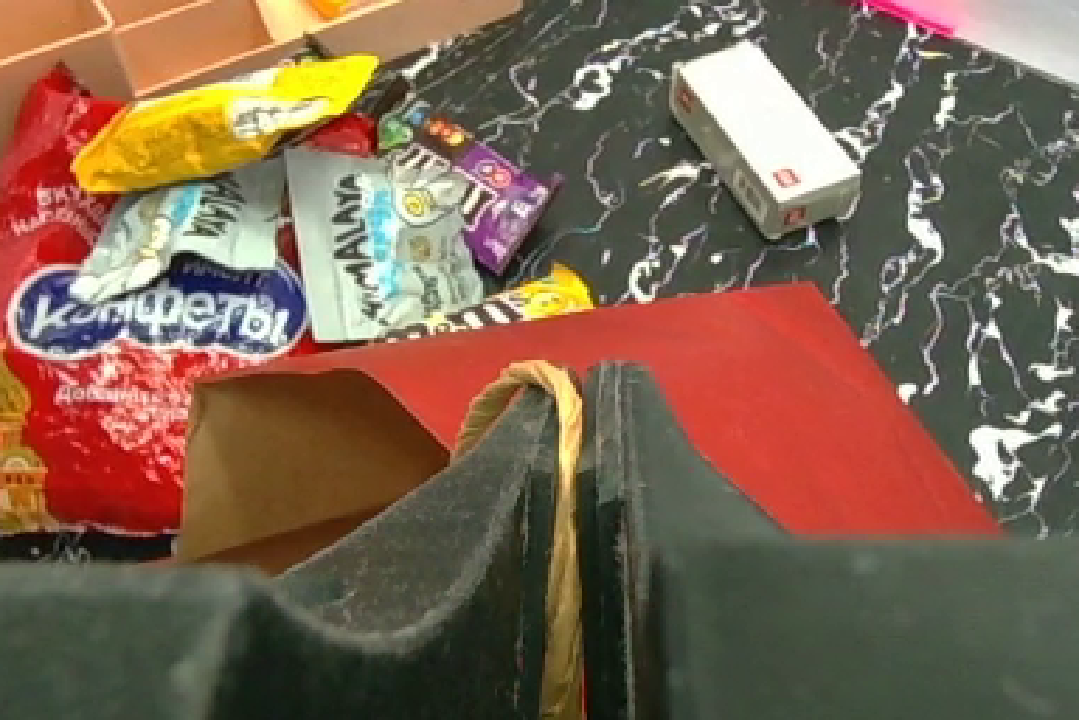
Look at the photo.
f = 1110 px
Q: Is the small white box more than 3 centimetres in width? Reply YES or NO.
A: YES.
